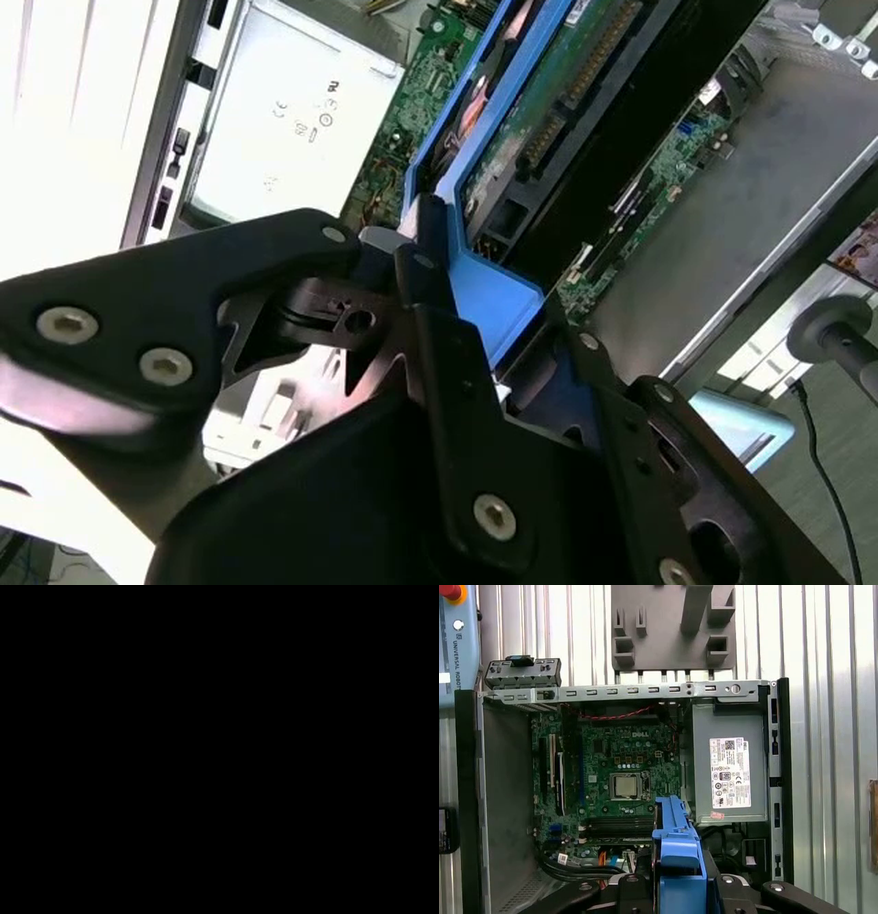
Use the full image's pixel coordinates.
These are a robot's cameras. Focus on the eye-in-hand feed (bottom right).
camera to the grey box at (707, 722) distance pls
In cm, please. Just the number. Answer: 29.9
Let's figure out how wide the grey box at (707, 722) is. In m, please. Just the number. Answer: 0.080
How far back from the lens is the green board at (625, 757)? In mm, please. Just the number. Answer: 440
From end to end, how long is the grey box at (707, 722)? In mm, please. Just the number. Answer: 117
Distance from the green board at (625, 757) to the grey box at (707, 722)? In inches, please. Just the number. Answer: 7.2
